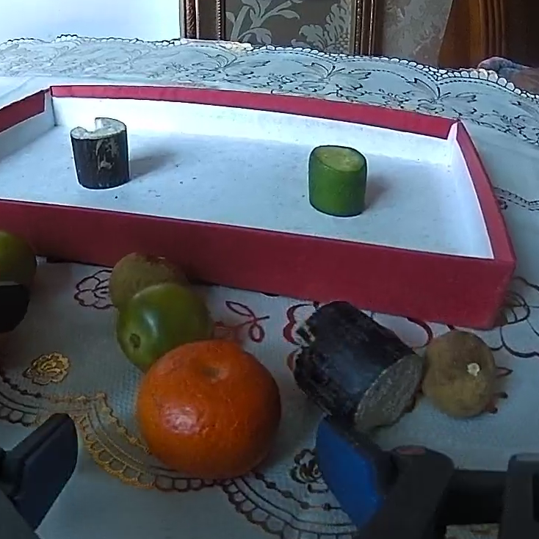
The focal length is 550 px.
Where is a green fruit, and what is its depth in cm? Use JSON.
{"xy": [165, 317], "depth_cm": 18.4}
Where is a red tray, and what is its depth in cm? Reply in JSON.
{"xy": [405, 230], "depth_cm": 27.0}
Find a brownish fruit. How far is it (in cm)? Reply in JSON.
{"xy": [459, 383], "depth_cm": 16.2}
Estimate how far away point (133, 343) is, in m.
0.187
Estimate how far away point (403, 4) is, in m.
1.030
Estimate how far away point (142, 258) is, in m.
0.215
